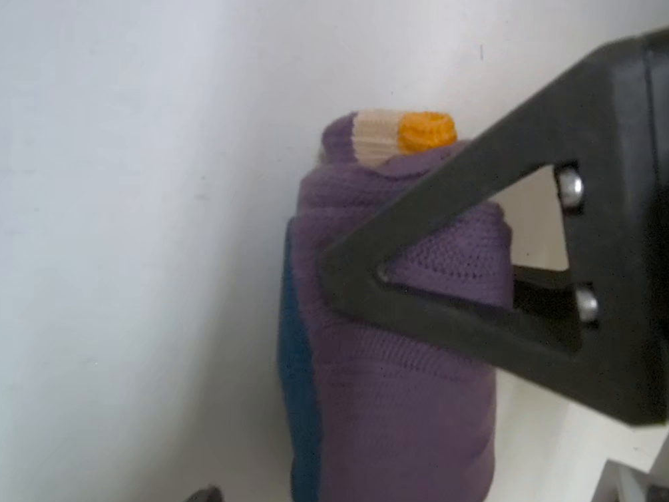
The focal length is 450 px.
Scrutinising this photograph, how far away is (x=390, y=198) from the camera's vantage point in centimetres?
10.7

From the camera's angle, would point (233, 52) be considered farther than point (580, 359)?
Yes

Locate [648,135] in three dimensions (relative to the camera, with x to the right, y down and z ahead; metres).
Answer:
(0.052, -0.018, 0.065)

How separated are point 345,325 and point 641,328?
67 mm

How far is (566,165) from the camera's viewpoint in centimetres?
7.6

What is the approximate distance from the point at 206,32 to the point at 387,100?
0.05m

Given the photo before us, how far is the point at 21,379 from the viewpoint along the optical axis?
113 millimetres

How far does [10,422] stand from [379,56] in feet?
0.41

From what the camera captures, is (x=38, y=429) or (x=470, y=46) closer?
(x=38, y=429)

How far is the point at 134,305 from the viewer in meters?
0.12

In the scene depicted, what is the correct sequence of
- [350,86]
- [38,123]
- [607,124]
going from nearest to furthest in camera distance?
[607,124] → [38,123] → [350,86]

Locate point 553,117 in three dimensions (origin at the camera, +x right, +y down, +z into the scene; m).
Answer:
(0.039, -0.022, 0.074)

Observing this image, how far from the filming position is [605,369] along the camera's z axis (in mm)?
79

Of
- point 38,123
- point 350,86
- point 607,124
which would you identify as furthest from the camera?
point 350,86

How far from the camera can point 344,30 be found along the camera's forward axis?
130 millimetres

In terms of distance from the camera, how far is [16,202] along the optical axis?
107mm

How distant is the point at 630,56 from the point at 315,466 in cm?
11.3

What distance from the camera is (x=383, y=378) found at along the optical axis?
4.36 inches

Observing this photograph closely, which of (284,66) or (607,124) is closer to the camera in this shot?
(607,124)

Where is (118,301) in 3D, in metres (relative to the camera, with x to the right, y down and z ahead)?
(-0.049, 0.011, 0.118)

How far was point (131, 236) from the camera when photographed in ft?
0.38

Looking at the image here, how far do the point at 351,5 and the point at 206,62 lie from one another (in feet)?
0.14

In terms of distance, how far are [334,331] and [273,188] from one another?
4.1cm
